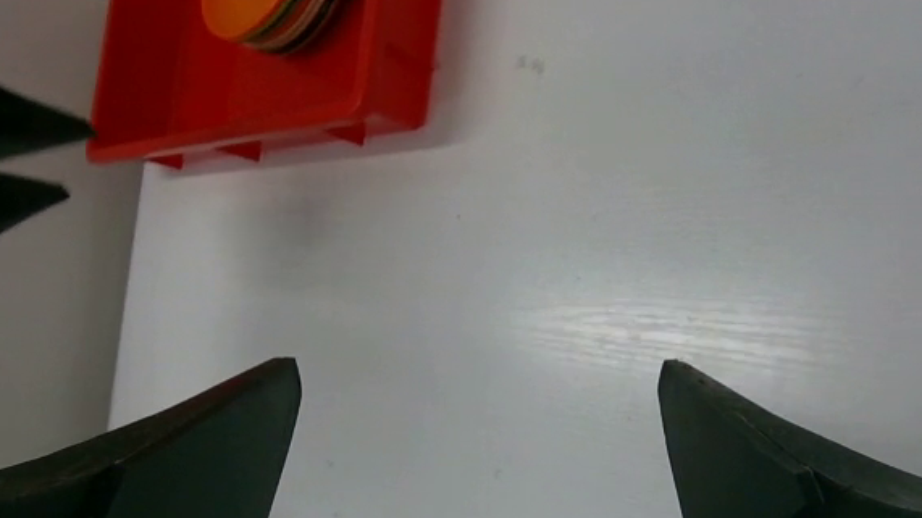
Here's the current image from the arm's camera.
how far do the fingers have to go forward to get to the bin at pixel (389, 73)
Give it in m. 0.319 meters
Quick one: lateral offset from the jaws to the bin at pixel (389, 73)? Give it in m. 0.073 meters left
